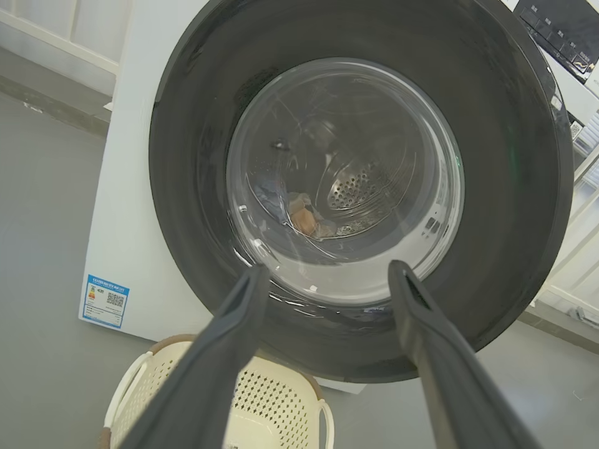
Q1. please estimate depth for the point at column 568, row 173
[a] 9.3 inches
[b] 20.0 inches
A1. [a]

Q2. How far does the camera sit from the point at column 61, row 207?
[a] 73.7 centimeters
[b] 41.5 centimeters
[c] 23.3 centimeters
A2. [a]

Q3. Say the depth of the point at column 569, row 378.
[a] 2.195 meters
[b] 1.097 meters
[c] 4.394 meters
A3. [b]

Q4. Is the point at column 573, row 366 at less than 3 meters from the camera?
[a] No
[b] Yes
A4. [b]

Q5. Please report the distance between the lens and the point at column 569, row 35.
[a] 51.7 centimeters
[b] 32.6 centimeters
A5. [b]

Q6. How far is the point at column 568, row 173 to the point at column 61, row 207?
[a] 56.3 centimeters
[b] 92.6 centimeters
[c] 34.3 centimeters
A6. [b]

